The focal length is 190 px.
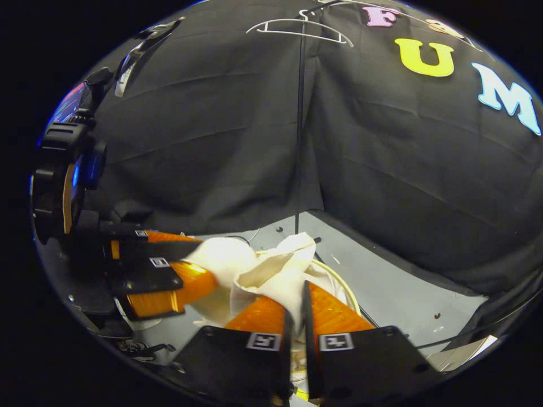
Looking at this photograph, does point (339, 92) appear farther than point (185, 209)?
No

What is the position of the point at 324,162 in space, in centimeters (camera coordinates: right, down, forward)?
(23.9, -21.7, 78.8)

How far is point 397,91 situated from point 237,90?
2.257 feet

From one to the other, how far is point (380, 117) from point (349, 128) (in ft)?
0.47

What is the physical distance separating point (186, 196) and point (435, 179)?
1179mm

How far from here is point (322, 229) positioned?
107.0 centimetres

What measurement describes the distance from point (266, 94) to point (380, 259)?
1.12m

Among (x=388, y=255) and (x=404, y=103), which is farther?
(x=388, y=255)

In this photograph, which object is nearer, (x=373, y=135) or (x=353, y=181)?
(x=373, y=135)

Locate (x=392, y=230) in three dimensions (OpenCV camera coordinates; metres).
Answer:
(0.552, 0.140, 0.687)

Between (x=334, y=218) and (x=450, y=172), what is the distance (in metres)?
0.64

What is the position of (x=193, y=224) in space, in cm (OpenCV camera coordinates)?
(-46.9, 13.5, 100.9)

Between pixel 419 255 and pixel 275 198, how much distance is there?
2.848ft

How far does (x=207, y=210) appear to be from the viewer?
3.286 feet

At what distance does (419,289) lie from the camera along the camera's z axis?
0.54m

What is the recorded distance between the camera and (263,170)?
3.076 ft

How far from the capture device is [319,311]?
9.1cm

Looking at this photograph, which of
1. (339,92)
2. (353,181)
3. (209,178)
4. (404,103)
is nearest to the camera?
(404,103)

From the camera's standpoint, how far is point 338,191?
2.674 feet

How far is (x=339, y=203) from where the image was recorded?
84.4 centimetres

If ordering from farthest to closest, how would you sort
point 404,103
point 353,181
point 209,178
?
point 209,178 → point 353,181 → point 404,103

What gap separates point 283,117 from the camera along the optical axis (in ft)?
2.60

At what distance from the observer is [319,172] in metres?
0.84
